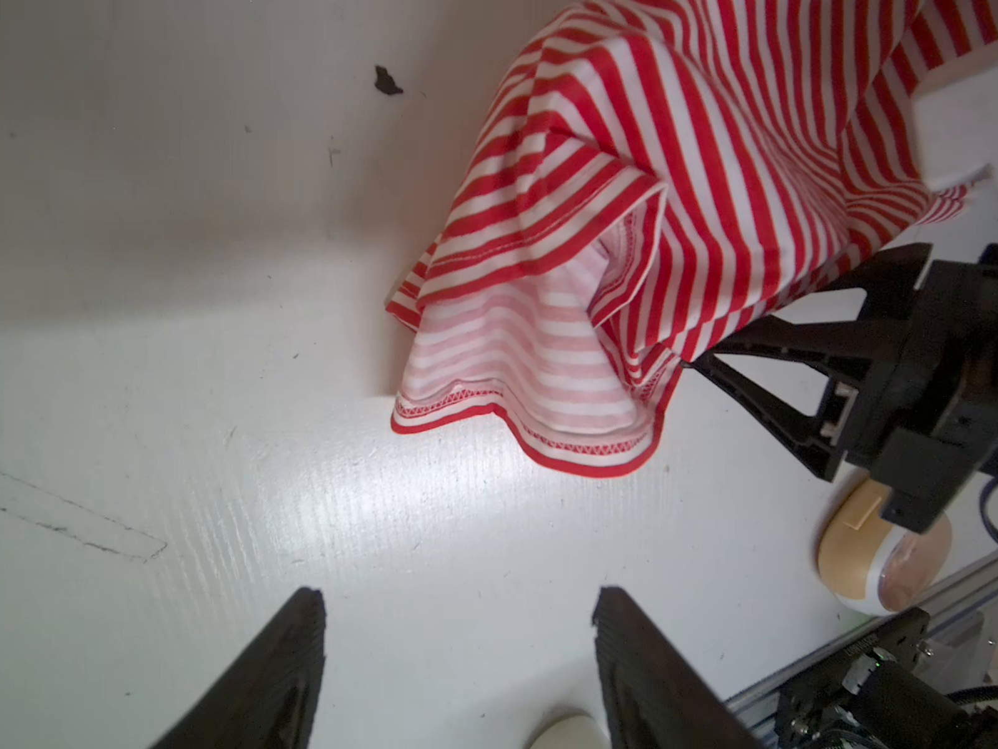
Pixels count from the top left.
Input: Distance of the striped cloth near (694, 170) from the gripper fingertips?
Output: Approx. 138 millimeters
